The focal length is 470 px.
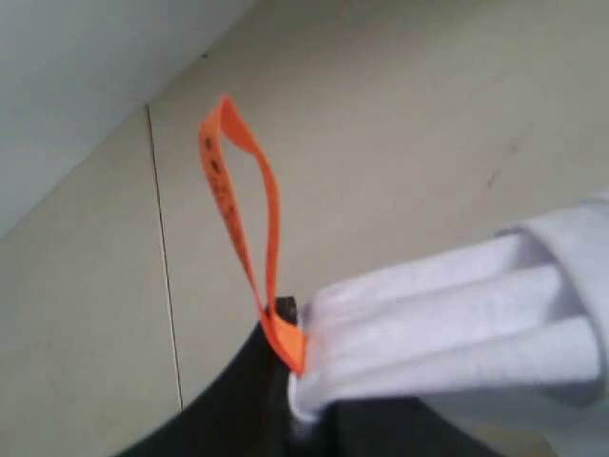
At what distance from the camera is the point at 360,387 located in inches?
3.01

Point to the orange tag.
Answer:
[244, 210]

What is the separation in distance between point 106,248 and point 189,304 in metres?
0.197

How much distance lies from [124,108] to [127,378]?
0.372m

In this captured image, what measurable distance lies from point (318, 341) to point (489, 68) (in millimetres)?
351

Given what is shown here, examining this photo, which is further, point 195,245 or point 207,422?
point 195,245

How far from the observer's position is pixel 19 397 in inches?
25.78

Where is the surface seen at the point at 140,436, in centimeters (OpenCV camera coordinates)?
(-16.9, 23.8, 49.2)

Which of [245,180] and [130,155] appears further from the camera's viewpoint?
[130,155]

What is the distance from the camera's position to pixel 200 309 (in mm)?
494

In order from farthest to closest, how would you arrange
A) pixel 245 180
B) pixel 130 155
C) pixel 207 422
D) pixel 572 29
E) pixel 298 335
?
pixel 130 155, pixel 245 180, pixel 572 29, pixel 298 335, pixel 207 422

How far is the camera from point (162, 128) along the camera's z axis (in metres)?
0.637

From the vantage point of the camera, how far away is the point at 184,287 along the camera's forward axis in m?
0.519

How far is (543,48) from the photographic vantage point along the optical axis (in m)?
0.360

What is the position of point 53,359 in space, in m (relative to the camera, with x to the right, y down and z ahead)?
(-0.331, 0.202, 0.630)

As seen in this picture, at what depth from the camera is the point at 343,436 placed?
6.3 cm

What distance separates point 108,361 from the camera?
56.1cm

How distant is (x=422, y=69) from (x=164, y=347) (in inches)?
15.20
